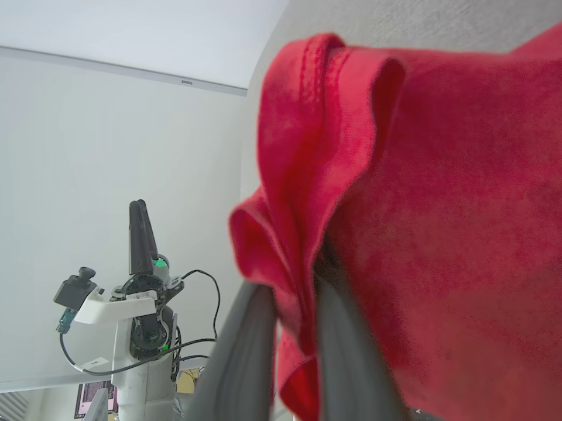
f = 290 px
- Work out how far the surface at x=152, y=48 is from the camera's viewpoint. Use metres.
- 0.885 m.
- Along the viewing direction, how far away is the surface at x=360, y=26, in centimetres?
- 25.7 cm.
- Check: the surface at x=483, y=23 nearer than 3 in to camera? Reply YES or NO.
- NO.
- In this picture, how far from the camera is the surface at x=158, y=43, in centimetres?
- 86.8 cm.
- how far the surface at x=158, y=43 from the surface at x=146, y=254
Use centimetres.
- 80.3 cm.
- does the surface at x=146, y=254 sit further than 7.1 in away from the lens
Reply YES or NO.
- YES.
